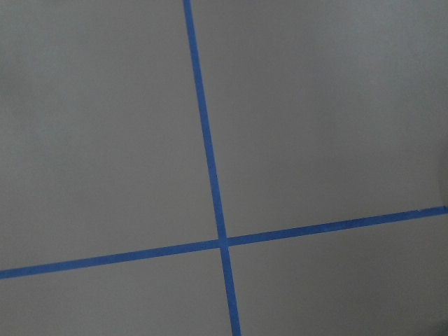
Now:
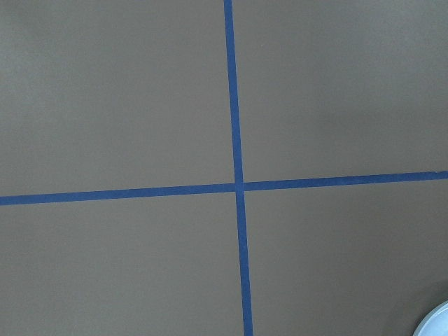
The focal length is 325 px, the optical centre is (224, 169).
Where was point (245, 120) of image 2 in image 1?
[223, 175]
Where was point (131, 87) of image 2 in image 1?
[111, 153]
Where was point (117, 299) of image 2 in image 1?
out of view
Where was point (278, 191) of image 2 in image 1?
[263, 243]
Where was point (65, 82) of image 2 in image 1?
[48, 154]
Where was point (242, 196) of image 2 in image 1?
[227, 252]
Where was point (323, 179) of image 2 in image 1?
[306, 228]
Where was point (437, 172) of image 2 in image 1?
[419, 210]
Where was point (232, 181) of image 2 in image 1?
[216, 238]
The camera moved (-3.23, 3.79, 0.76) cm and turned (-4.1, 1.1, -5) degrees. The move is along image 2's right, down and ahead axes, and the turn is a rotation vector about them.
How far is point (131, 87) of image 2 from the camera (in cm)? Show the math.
Same point in image 1: (111, 153)
Lens distortion: small
Without the rotation = (111, 153) rotated by (4.1, -1.1, 5) degrees = (106, 119)
Parallax in y = 119 − 87 = 32 px
Pixels from centre = 119 − 169 = -50 px
Depth = (focal length × move down − pixels from centre × move ahead) / parallax = (325 × 3.79 − (-50) × 0.76) / 32 = (1231.75 − (-38)) / 32 = 1269.75 / 32 = 39.7 cm
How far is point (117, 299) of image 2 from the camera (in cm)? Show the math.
Same point in image 1: out of view, so can't triangulate
Depth ≈ 36.8 cm
